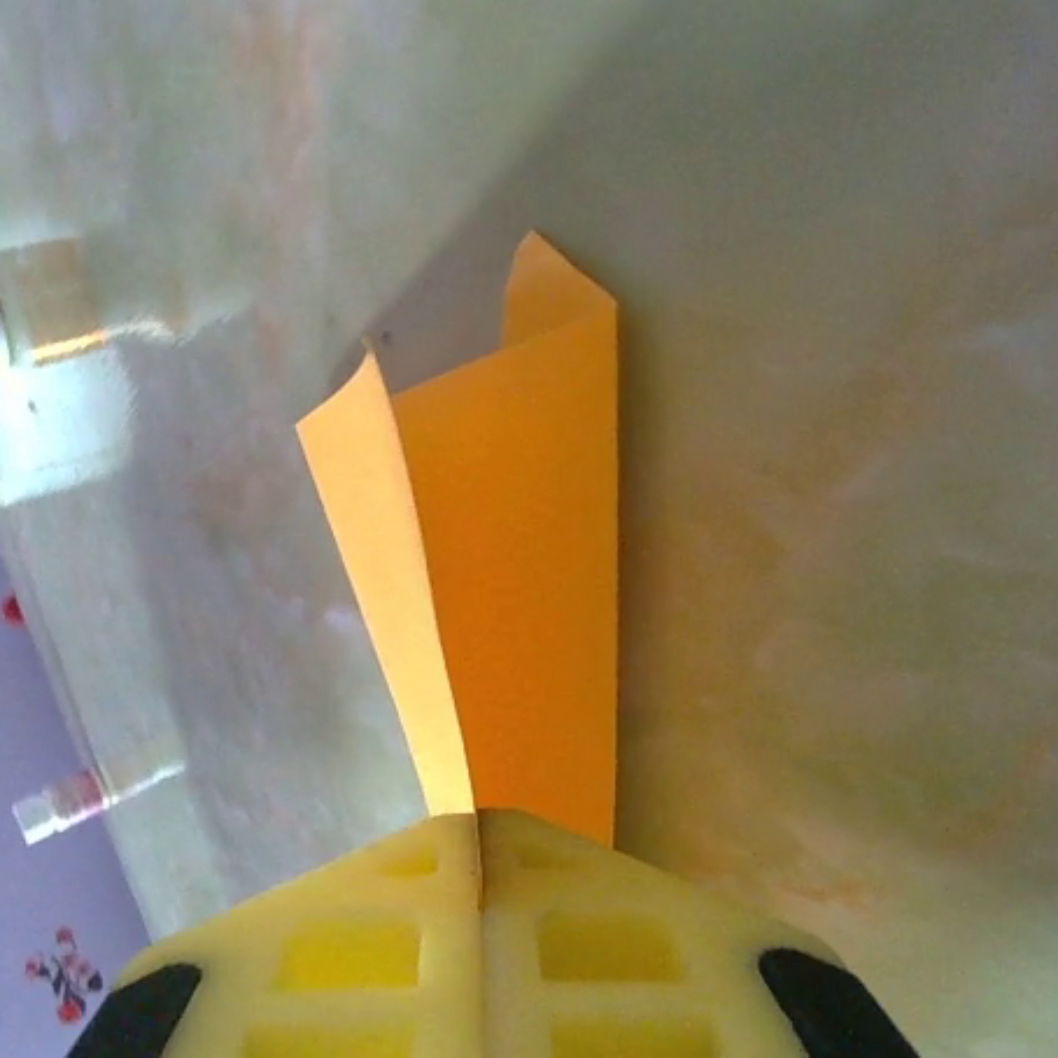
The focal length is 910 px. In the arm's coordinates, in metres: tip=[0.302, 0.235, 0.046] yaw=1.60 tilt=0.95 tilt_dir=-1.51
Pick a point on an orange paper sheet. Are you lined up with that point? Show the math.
Orange paper sheet: pixel (467, 485)
Spot straight below the gripper: (696, 725)
Error right in the image ≈ -0.019 m
Error up in the image ≈ 0.031 m
Image right, in the arm's axes = (cos(yaw), sin(yaw)) = (cos(1.60), sin(1.60)) = (-0.029, 1.000)
Image up, in the arm's axes = (-sin(yaw), cos(yaw)) = (-1.000, -0.029)
Move = error right × image right + error up × image up = -0.019 × (-0.029, 1.000) + 0.031 × (-1.000, -0.029) = (-0.030, -0.020) m
Target = tip + move = (0.302, 0.235) + (-0.030, -0.020) = (0.272, 0.215) m
Distance to move = √((-0.030)² + (-0.020)²) = 0.036 m
Lined up (within 0.02 m)? 0.036 ≥ 0.02, so no
